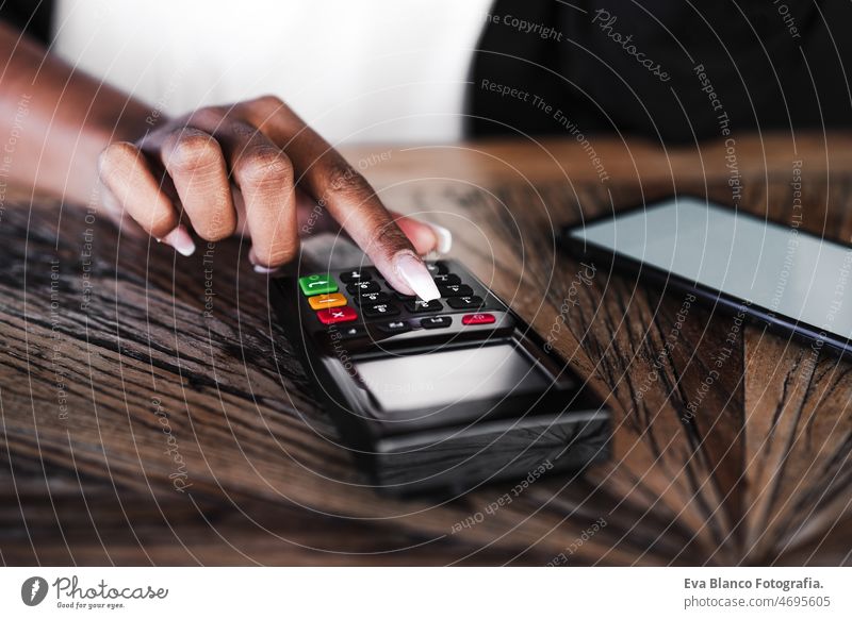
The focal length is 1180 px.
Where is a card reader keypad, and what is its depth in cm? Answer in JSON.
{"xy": [390, 305], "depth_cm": 36.3}
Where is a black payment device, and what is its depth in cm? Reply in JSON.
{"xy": [437, 382], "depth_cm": 32.9}
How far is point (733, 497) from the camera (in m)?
0.318
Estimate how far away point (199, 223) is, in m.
0.401
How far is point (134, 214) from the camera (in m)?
0.404
